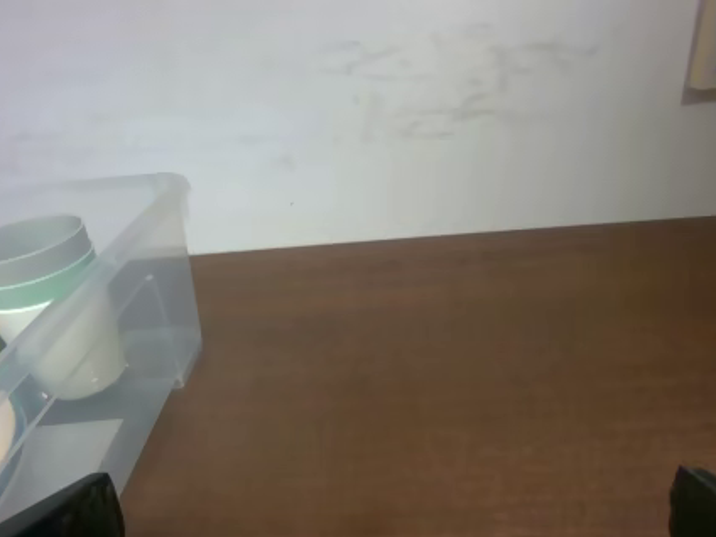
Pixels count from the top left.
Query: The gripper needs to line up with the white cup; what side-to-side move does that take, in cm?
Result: 14.6 centimeters left.
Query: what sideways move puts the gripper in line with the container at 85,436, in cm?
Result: 15.4 centimeters left.
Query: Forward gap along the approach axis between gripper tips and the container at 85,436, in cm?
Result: 15.4 centimeters.
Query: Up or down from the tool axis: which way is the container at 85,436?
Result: Down.
